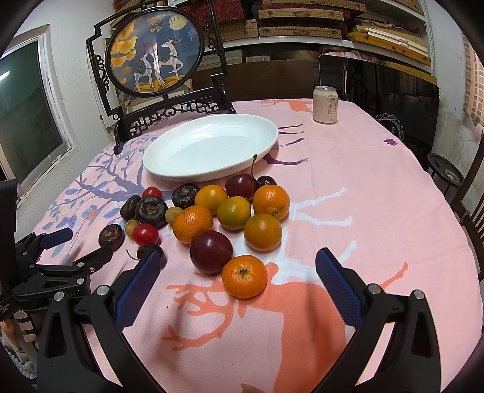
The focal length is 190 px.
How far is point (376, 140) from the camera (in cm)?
30.8
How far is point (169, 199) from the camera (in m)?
0.264
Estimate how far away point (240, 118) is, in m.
0.404
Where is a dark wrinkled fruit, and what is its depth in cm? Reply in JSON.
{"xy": [111, 236], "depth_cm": 20.0}
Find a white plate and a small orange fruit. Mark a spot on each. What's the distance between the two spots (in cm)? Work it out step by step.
White plate: pixel (209, 147), depth: about 35.5 cm
Small orange fruit: pixel (244, 276), depth: about 13.7 cm
Offset in the image plane: about 17.2 cm
Depth offset = 35.5 - 13.7 = 21.8 cm
Distance = sqrt(offset in the image plane^2 + depth offset^2) = sqrt(17.2^2 + 21.8^2) = 27.8 cm
